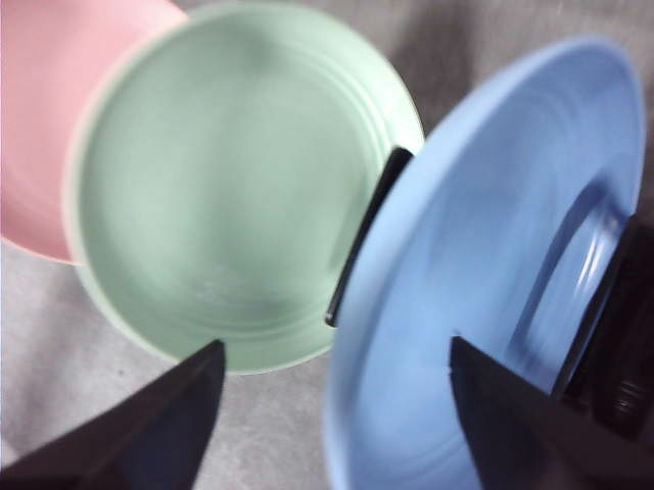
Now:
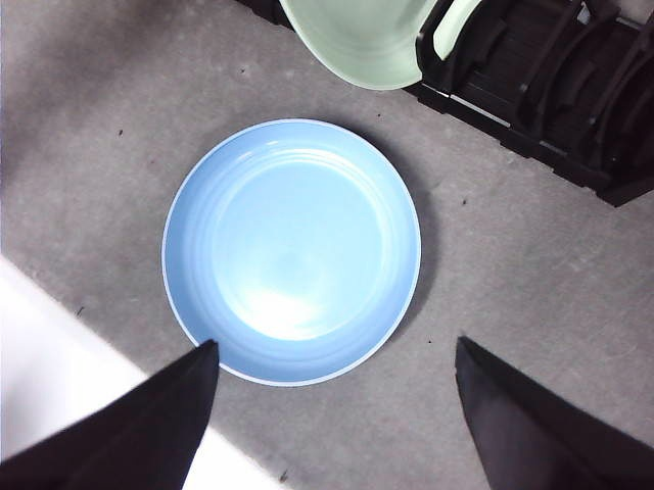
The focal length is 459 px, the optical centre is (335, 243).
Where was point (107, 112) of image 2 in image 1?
[108, 353]
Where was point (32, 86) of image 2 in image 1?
[53, 330]
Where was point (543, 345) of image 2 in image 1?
out of view
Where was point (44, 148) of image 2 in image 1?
[67, 389]
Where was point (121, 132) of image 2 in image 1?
[120, 372]
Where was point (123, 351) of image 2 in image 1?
out of view
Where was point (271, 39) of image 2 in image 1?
hidden
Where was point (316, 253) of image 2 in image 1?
out of view
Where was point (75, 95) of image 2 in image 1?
[83, 337]
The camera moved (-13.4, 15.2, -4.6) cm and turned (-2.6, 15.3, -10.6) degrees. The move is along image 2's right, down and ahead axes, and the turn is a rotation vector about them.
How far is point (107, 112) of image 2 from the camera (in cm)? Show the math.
Same point in image 1: (108, 353)
Lens distortion: small
Corrected for the turn = (108, 353) rotated by (2.6, -15.3, 10.6) degrees = (-88, 287)
Parallax in x = -88 - 107 = -195 px
Pixels from centre = -88 - 335 = -423 px
Depth = (focal length × move right - pixels from centre × move ahead) / parallax = (459 × (-13.4) - (-423) × (-4.6)) / (-195) = (-6150.6 - 1945.8) / (-195) = -8096.4 / (-195) = 41.5 cm
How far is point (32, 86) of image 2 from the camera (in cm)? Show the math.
Same point in image 1: (53, 330)
Lens distortion: small
Corrected for the turn = (53, 330) rotated by (2.6, -15.3, 10.6) degrees = (-165, 248)
Parallax in x = -165 - 32 = -197 px
Pixels from centre = -165 - 335 = -500 px
Depth = (focal length × move right - pixels from centre × move ahead) / parallax = (459 × (-13.4) - (-500) × (-4.6)) / (-197) = (-6150.6 - 2300) / (-197) = -8450.6 / (-197) = 42.9 cm
